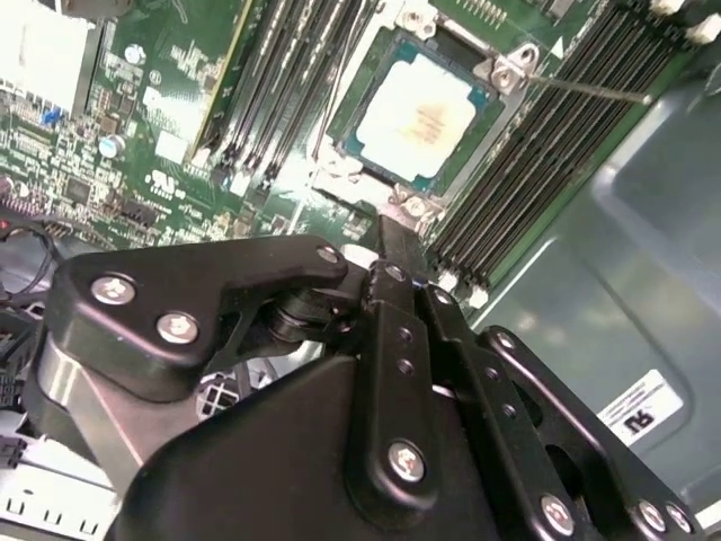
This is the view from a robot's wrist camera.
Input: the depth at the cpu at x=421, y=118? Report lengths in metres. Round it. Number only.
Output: 0.20
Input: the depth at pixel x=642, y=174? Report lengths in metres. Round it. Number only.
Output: 0.20
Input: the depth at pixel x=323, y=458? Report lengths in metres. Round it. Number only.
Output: 0.07
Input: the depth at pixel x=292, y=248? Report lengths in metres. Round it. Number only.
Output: 0.11
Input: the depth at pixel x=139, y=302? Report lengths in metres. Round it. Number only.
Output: 0.07
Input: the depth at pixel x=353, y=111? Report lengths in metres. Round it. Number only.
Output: 0.20
